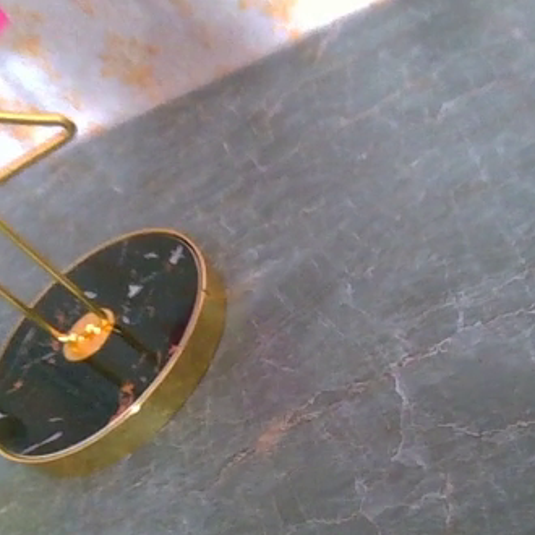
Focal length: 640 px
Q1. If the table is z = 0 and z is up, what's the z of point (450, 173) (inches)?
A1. Its height is 0 inches.

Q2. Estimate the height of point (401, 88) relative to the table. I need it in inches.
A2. It's 0 inches up.

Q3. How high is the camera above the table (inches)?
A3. The camera is at 8 inches.

